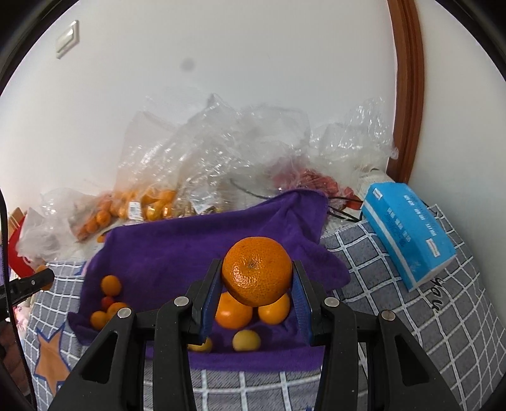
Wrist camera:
Does the orange at column 257, row 264 measure more than 2 cm in width? True or false?
True
Which side of the image would the blue tissue pack move toward on its way to the purple towel at column 155, row 260, the left or the right?
Left
Tell me: is the orange at column 257, row 264 closer to or farther from the camera than the blue tissue pack?
Closer
With the orange at column 257, row 264 as reference, answer right or left: where is the purple towel at column 155, row 260 in the image?
Left
hey, quick one: if someone slid the purple towel at column 155, row 260 over to the blue tissue pack, would it be getting closer to the camera or farther from it?
Closer
